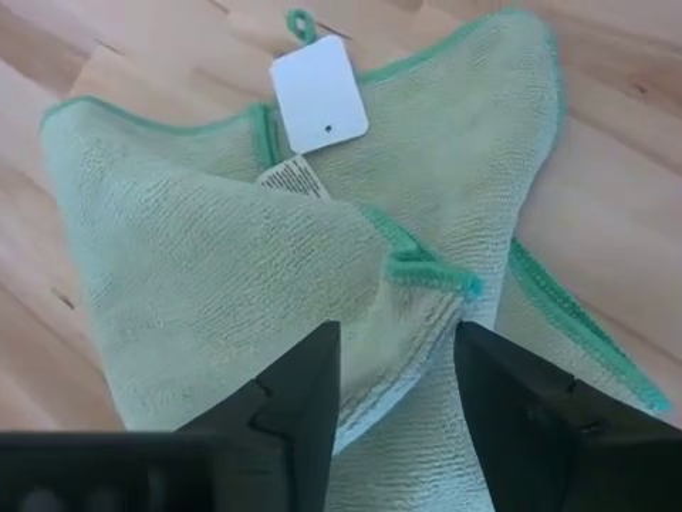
How much farther forward along the approach axis is the sage green towel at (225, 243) than the fingertips?
Answer: 5.8 cm
Along the hand's up/down axis, how far is the sage green towel from the gripper's pointing line?
Answer: up 0.3 cm
For alignment with the sage green towel, is a left correction of the hand required? Write 1 for yes and 0 for no.
Answer: 1
